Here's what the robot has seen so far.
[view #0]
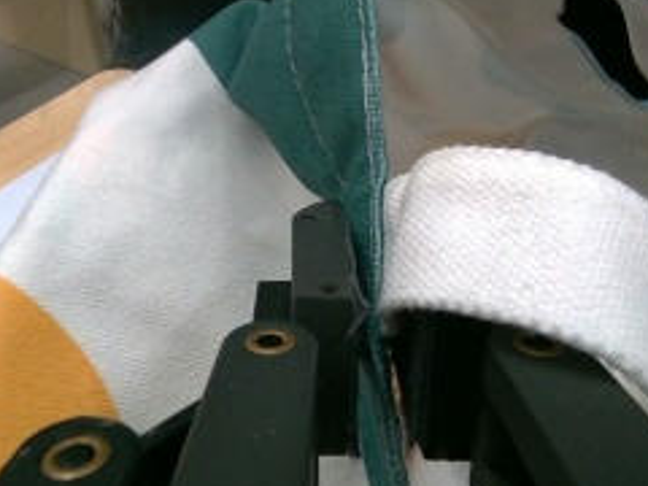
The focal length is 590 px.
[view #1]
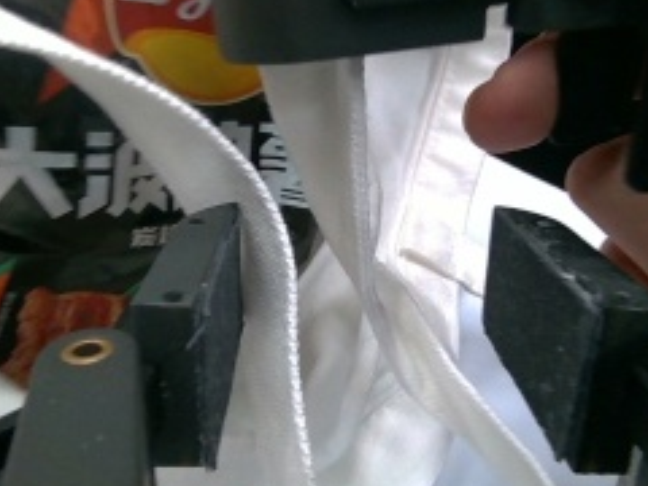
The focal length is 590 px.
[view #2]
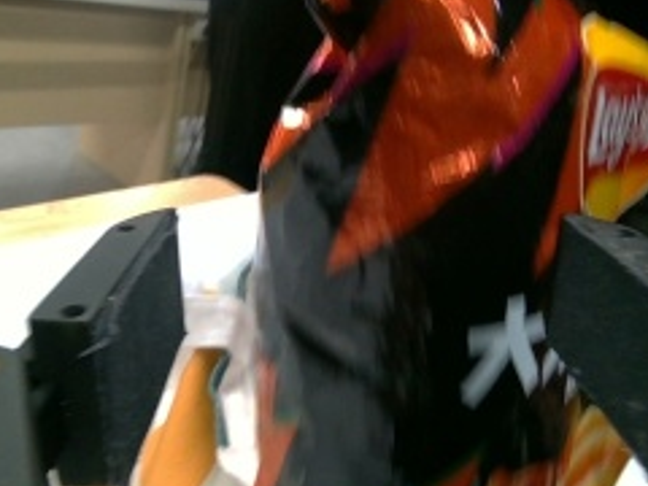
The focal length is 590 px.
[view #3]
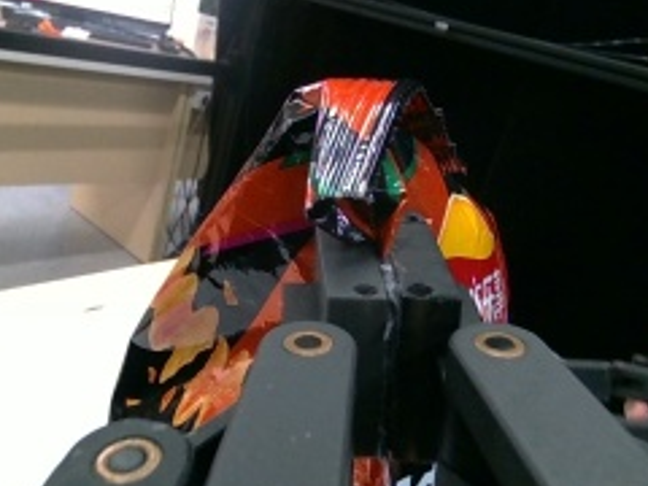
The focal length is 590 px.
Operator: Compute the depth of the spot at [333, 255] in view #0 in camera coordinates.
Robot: 94 mm
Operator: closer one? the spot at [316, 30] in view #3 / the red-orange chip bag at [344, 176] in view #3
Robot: The red-orange chip bag at [344, 176] in view #3
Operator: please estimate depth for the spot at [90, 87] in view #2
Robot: 1699 mm
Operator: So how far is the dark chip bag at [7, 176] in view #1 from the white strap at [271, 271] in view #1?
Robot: 73 mm
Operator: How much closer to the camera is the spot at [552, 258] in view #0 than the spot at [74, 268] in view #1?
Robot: 71 mm
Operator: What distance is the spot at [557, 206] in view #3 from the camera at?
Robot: 1231 mm
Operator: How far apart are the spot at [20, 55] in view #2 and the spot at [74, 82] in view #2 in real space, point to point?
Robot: 175 mm
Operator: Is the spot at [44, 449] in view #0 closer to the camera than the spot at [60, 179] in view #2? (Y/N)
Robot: Y
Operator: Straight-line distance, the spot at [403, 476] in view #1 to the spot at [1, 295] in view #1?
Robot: 140 mm
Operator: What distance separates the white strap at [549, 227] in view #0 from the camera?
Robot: 84 mm
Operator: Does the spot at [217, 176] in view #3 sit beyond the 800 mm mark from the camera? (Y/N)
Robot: Y
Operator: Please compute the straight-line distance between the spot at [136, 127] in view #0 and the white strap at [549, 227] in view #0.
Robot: 129 mm
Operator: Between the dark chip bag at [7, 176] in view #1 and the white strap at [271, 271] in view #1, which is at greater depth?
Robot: The dark chip bag
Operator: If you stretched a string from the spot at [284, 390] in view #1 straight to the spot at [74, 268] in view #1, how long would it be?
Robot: 79 mm
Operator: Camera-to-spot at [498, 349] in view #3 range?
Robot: 77 mm
